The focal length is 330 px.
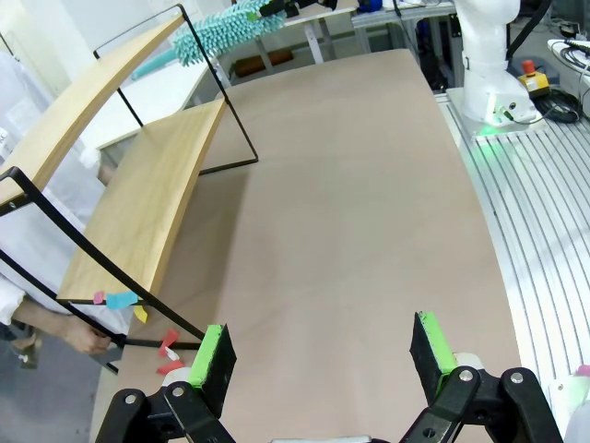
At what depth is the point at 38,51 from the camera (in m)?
1.34

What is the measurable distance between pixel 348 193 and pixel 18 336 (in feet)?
7.97

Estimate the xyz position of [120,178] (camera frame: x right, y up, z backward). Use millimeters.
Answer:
(-308, 84, -520)

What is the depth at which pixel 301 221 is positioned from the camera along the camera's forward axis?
1.819 feet

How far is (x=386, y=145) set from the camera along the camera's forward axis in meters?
0.61

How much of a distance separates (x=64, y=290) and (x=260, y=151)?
0.48 meters

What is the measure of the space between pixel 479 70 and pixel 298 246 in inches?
24.57

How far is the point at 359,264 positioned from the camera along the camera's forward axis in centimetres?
47.1

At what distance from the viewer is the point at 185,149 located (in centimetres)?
50.0

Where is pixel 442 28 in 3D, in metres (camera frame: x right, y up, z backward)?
(0.921, 1.266, -1.732)

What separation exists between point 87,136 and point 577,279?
1.74 metres

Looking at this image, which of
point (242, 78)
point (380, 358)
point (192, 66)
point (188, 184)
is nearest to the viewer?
point (380, 358)

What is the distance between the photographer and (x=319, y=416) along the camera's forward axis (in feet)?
1.16

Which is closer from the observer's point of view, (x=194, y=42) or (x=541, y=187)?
(x=541, y=187)

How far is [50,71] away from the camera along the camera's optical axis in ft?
4.84

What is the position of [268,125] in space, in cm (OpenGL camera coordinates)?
(-7.1, 24.3, -77.3)

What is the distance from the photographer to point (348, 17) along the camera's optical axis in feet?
9.67

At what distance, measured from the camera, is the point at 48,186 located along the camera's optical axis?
542mm

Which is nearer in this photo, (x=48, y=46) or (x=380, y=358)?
(x=380, y=358)

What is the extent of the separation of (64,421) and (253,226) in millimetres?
1787

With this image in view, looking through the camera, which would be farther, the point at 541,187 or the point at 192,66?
the point at 192,66

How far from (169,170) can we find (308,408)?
387 mm

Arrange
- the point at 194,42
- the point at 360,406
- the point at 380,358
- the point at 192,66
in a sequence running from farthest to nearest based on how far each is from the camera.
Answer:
the point at 192,66 → the point at 194,42 → the point at 380,358 → the point at 360,406
